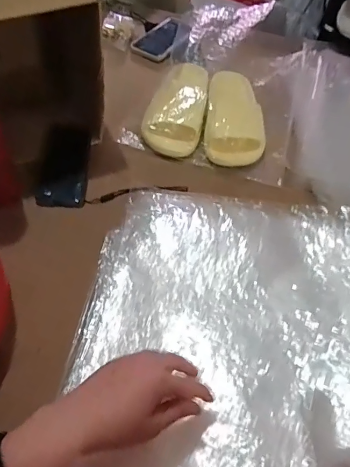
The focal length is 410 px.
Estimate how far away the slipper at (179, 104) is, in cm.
74.7
